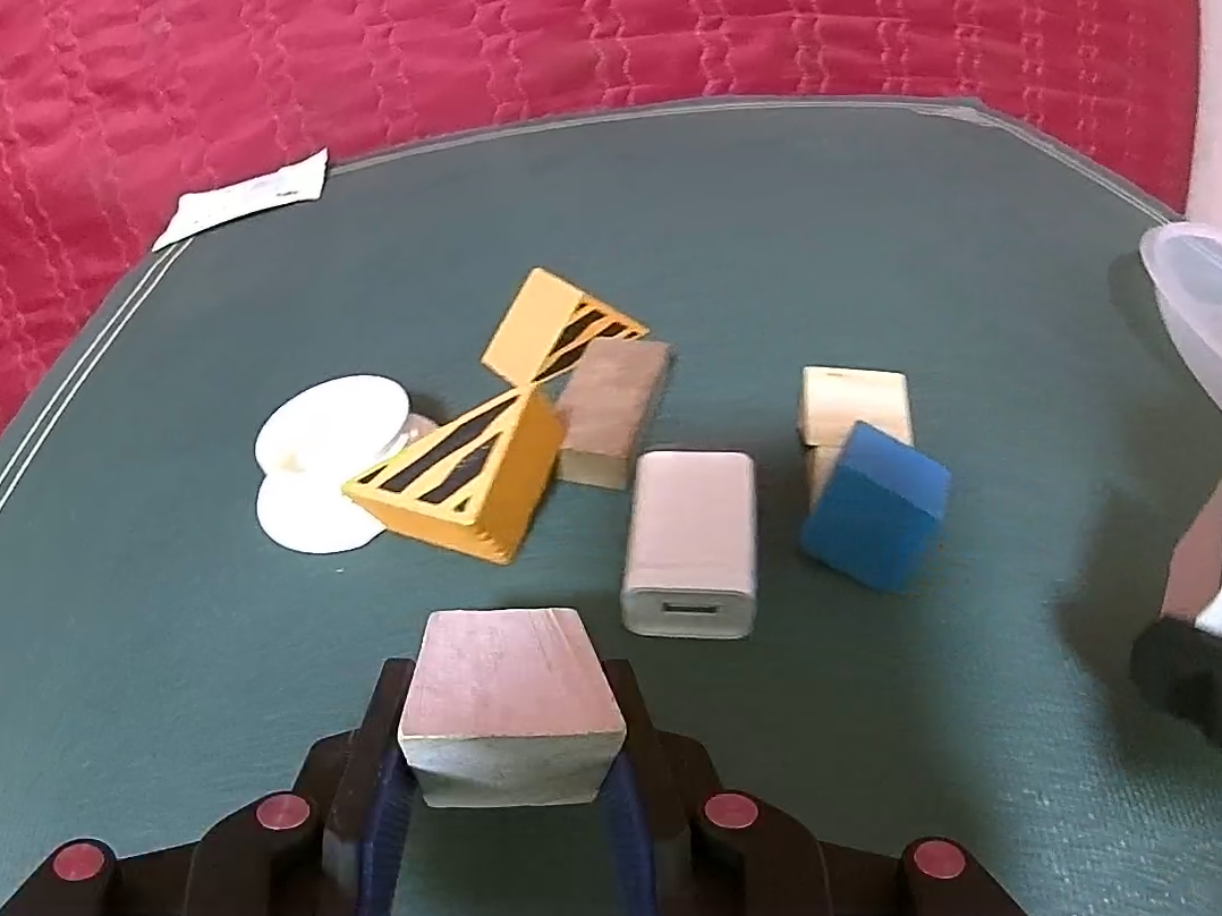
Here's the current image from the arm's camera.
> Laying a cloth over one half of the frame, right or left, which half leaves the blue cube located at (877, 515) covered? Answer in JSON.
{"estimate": "right"}
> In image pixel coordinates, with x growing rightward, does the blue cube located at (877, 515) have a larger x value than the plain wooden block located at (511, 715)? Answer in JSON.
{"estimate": "yes"}
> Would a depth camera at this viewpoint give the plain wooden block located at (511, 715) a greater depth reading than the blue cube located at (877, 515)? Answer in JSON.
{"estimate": "no"}
